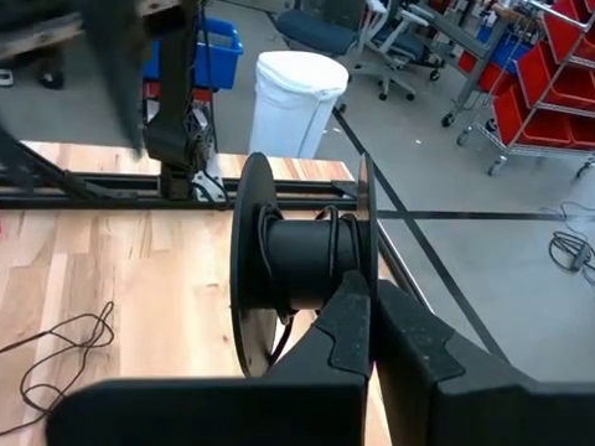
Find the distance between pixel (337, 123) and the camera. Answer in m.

2.932 meters

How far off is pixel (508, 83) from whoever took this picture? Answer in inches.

117.7 inches

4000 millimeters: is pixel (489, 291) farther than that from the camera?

no

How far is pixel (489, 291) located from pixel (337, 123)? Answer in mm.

1604 millimeters

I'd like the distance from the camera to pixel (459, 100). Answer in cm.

337.6 centimeters

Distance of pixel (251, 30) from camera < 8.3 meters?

yes

